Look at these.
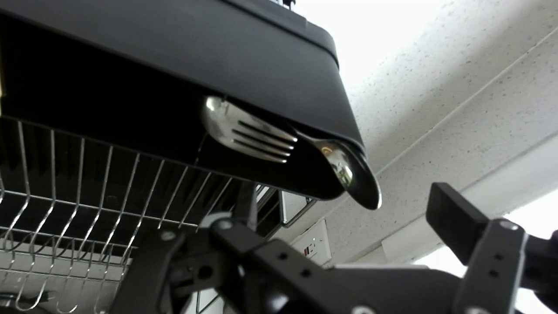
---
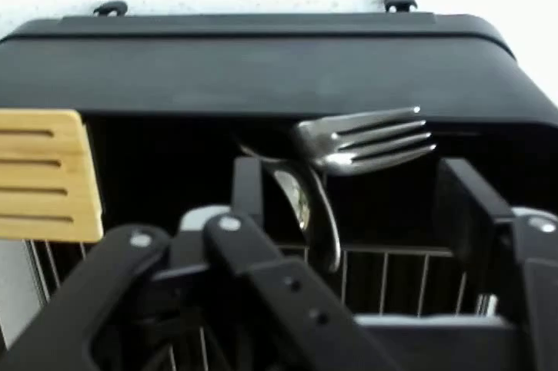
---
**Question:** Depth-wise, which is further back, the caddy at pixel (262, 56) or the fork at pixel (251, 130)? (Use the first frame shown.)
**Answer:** The caddy

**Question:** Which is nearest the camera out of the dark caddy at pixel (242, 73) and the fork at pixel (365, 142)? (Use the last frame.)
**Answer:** The fork

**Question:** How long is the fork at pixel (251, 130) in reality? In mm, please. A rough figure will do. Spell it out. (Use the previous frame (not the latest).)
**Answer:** Fifty-two millimetres

